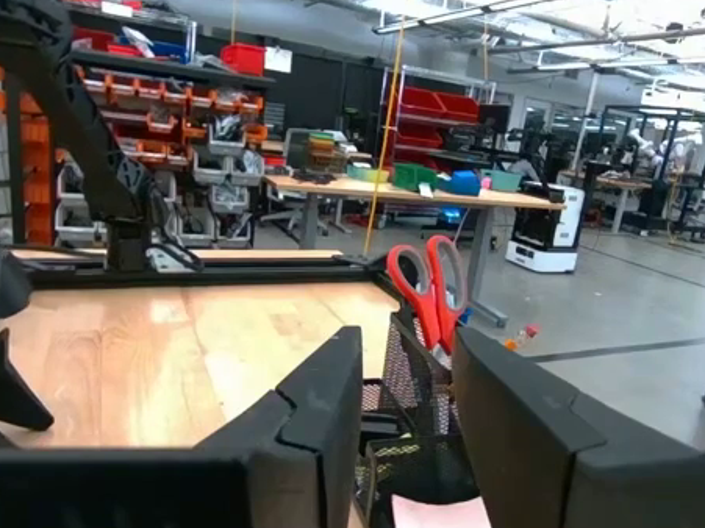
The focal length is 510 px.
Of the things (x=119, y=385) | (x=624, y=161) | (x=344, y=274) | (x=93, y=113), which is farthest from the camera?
(x=624, y=161)

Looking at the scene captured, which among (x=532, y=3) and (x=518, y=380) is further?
(x=532, y=3)

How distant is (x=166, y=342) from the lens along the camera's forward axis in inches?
21.18

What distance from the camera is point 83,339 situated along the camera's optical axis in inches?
20.43

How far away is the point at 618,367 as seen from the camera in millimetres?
2720

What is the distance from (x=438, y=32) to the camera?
217.94 inches

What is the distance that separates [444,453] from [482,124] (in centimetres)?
489.2

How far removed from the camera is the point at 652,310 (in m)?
3.774

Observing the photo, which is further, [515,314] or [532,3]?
[532,3]

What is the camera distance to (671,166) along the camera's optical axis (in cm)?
568.0

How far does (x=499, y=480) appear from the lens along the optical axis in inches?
3.06

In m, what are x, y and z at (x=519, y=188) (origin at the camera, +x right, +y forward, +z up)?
(1.129, 3.378, 0.512)

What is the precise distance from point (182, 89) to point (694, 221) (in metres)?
6.038

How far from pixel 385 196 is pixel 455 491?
2206 millimetres

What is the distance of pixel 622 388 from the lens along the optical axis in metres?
2.508

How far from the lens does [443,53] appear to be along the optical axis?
5.601 m

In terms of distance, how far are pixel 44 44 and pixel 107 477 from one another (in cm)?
50.1

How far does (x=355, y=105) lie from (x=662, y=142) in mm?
3595

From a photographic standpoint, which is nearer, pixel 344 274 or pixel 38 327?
pixel 38 327

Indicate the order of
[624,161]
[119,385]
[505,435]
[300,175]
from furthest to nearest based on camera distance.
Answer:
[624,161], [300,175], [119,385], [505,435]

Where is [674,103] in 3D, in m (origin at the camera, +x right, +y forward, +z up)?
(3.681, 5.647, 1.833)

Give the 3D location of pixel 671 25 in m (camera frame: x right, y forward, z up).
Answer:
(3.345, 5.167, 2.502)

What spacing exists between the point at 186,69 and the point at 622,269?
174.48 inches
